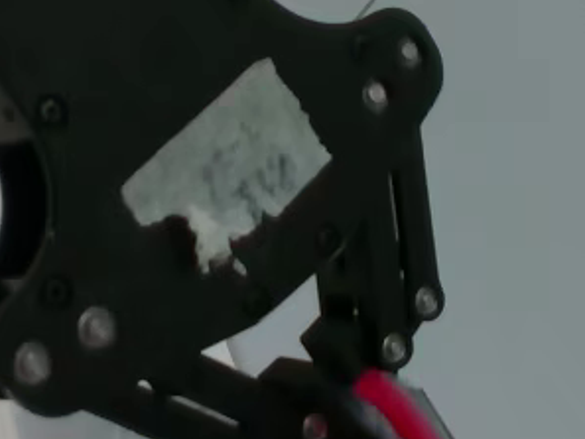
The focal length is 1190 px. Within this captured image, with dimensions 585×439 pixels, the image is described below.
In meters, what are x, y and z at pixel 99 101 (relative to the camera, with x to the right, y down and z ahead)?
(-0.027, -0.016, 0.166)

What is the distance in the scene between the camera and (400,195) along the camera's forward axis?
196 mm

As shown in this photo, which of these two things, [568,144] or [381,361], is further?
[568,144]

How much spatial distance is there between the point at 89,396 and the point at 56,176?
3.1 cm

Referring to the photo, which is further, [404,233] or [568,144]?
[568,144]

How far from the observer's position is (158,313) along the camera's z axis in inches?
6.74

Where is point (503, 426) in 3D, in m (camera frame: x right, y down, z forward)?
(0.088, 0.086, 0.501)

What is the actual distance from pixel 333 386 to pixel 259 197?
0.035m

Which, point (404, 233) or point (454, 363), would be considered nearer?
point (404, 233)

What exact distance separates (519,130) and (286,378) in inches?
14.45

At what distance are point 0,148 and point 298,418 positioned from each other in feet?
0.202

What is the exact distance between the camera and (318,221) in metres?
0.184

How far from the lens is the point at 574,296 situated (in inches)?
19.31

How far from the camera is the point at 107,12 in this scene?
165 millimetres

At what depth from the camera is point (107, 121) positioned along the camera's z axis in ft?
0.546

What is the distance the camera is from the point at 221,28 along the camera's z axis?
17.4 centimetres

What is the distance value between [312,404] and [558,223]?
1.104ft

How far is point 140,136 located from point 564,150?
1.226 feet

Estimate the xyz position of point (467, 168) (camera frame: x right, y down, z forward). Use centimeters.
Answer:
(8.2, -2.4, 55.6)

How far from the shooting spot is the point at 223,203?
17.6 cm

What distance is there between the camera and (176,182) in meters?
0.172
